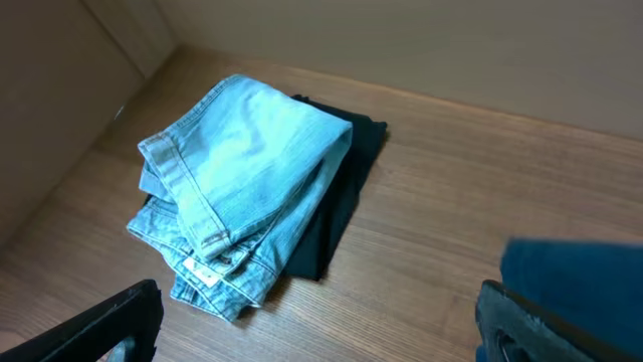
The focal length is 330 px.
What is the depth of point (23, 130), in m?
0.483
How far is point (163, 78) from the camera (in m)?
0.639
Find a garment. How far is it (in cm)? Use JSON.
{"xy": [244, 159], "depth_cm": 42.3}
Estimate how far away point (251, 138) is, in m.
0.429
